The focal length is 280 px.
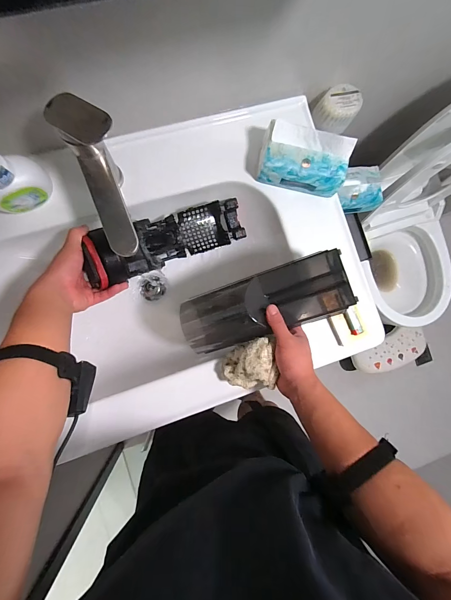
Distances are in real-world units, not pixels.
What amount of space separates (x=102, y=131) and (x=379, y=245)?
1242mm

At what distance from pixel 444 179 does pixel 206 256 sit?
1.059 m

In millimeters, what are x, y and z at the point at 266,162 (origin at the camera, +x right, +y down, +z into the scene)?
(70, -234, 485)

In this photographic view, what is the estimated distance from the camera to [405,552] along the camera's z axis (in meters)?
0.281

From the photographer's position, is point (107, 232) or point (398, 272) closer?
point (107, 232)

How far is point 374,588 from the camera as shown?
0.725 feet

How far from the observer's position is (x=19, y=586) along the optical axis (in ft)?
0.645

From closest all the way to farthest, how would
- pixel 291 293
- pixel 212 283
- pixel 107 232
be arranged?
pixel 107 232 < pixel 291 293 < pixel 212 283

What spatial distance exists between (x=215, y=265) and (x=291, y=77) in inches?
15.42

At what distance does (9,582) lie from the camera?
0.193 m

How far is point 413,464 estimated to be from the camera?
149.9cm

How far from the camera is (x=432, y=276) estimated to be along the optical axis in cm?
116.1

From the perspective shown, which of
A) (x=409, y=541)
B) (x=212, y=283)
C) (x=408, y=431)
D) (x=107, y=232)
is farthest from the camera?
(x=408, y=431)

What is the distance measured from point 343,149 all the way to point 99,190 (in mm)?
396

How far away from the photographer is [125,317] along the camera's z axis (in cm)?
62.6

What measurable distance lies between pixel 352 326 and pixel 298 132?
352 mm

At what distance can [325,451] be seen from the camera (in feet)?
1.189

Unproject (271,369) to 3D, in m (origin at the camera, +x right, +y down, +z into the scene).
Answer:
(0.072, 0.108, 0.443)

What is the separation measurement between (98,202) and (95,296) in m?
0.166

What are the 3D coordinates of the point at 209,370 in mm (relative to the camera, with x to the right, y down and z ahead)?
(-29, 126, 510)

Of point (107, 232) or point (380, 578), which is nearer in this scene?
point (380, 578)

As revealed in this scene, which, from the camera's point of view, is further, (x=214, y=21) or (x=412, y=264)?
(x=412, y=264)

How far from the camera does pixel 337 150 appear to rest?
0.481 m
